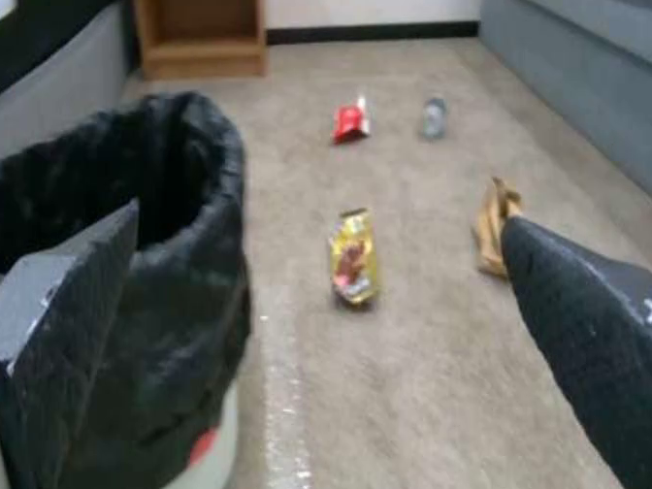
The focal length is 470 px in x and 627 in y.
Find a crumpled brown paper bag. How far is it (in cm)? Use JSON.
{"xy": [488, 225], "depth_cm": 81.5}
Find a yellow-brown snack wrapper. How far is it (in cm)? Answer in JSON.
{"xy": [354, 256], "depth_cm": 79.2}
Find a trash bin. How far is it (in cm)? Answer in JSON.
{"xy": [172, 333], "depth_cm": 34.3}
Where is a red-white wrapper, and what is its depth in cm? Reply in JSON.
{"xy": [348, 123], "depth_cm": 114.6}
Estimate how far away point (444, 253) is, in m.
0.812
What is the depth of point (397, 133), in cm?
118.8
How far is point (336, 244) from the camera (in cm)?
82.6
